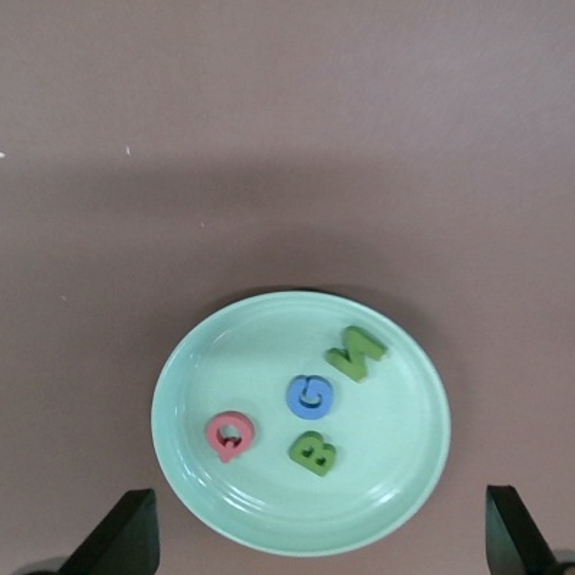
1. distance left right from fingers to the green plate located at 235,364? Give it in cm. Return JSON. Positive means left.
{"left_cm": 7.1}
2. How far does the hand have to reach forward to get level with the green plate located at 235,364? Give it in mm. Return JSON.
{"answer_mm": 217}
